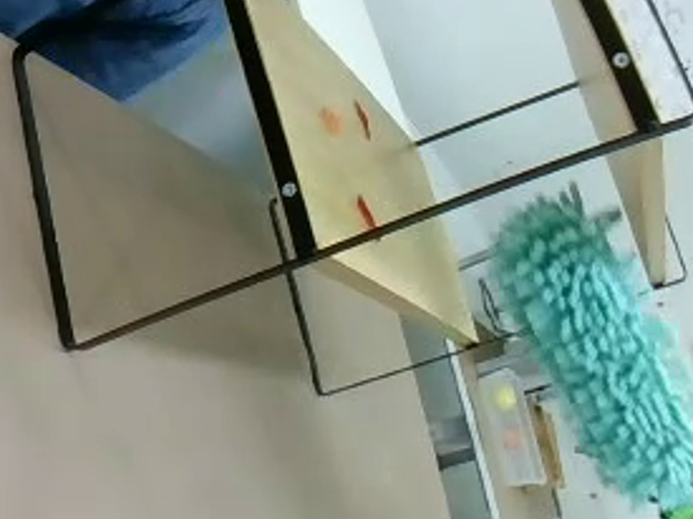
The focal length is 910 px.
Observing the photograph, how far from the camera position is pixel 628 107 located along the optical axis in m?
0.416

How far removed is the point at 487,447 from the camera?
2.085m

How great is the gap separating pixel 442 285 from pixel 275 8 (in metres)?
0.269

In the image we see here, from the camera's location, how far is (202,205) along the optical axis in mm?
757

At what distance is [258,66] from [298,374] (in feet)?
1.308

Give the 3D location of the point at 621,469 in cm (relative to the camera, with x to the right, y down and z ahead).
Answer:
(23.0, 16.5, 71.7)

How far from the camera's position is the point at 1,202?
0.489 meters

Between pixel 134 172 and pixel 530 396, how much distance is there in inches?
72.18

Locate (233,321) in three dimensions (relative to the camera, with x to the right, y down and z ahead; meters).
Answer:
(-0.091, 0.050, 0.735)

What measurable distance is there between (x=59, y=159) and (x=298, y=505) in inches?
13.57

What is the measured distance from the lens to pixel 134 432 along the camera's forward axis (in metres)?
0.539

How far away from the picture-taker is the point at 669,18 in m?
0.484

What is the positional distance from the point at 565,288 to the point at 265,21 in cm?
31.2

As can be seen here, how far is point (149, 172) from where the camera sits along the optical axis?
69.0 cm

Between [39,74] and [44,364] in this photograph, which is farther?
[39,74]

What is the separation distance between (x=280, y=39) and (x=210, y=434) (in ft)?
0.907

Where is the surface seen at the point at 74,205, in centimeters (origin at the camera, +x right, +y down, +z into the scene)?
(-17.3, -3.7, 56.6)

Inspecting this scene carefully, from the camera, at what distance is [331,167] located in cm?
53.3

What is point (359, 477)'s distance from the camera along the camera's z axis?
0.887m
